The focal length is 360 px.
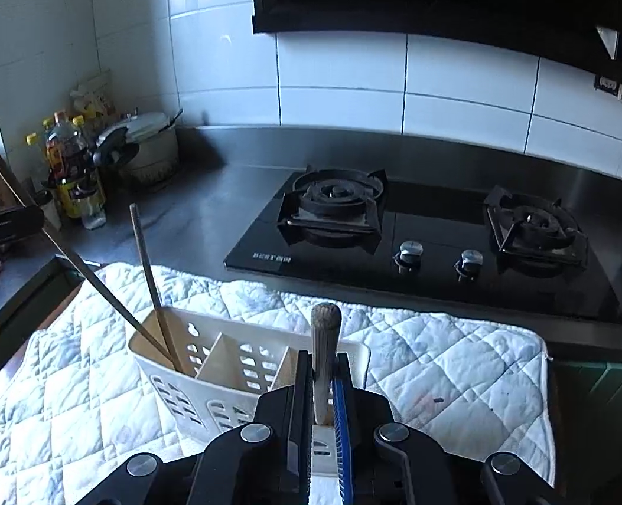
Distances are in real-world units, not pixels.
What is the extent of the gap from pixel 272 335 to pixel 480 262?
0.427 m

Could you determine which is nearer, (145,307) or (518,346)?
(518,346)

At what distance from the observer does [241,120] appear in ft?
3.214

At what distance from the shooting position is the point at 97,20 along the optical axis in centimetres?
87.1

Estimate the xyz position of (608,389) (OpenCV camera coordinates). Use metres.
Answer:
(0.540, 0.239, 0.458)

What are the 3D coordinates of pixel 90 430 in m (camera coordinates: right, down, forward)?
(-0.263, 0.206, 0.335)

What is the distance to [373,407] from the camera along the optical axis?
8.3 centimetres

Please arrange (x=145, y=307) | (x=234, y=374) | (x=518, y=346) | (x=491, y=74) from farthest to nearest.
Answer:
(x=491, y=74) > (x=145, y=307) > (x=518, y=346) > (x=234, y=374)

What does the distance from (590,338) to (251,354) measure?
0.522 m

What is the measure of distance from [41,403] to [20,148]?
30.84 inches

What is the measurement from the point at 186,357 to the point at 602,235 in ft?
3.020

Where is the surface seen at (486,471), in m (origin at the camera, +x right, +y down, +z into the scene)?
(0.034, 0.042, 0.055)

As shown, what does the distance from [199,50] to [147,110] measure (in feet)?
0.930

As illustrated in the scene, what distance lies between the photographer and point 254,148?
989mm

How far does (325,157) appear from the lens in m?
0.949

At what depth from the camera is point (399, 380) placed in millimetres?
396

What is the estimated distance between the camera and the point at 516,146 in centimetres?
79.8

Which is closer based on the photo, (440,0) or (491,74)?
(440,0)

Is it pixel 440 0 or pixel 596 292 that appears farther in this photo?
pixel 440 0

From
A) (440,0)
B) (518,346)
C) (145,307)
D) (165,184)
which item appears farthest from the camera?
(165,184)

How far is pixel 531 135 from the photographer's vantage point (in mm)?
766

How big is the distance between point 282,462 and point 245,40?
999 mm

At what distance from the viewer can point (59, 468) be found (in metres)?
0.287
